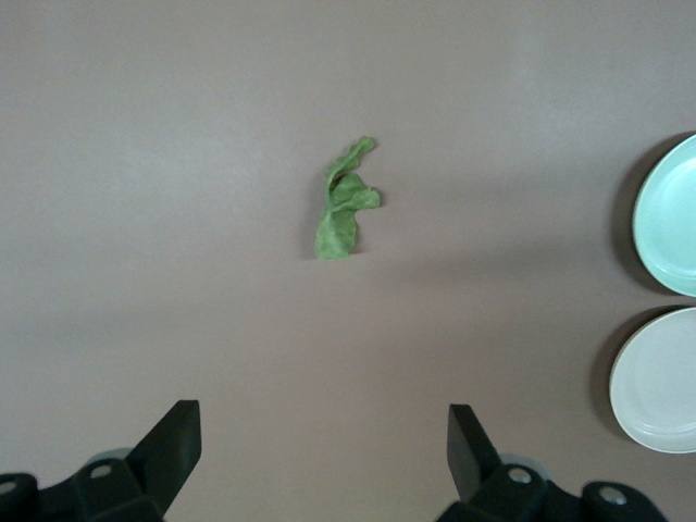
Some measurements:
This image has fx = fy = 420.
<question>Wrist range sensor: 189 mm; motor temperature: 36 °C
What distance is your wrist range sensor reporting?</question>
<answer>The wrist range sensor is reporting 189 mm.</answer>
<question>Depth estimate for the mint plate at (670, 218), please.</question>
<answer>19.3 inches</answer>
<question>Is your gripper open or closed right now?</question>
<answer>The gripper is open, with its two black fingers spread wide apart.</answer>
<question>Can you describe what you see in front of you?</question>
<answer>A crinkled green leaf lies on a plain, greyish-beige surface. Two round dishes, one pale mint and one white, are partly visible at the right edge. Two black gripper fingers reach in from the bottom.</answer>
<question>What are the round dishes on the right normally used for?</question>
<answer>They are normally used for holding or serving food.</answer>
